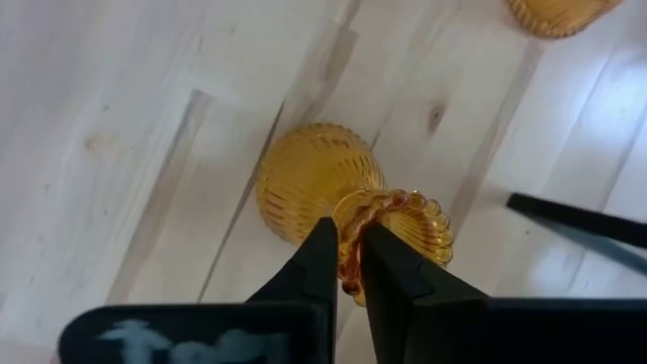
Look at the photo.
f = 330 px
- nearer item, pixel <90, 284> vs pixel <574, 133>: Pixel <90, 284>
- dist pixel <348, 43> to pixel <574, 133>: 0.153 m
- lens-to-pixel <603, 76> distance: 0.201 m
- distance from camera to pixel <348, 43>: 0.171 m
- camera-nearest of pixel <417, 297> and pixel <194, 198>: Pixel <417, 297>
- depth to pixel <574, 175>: 0.207 m
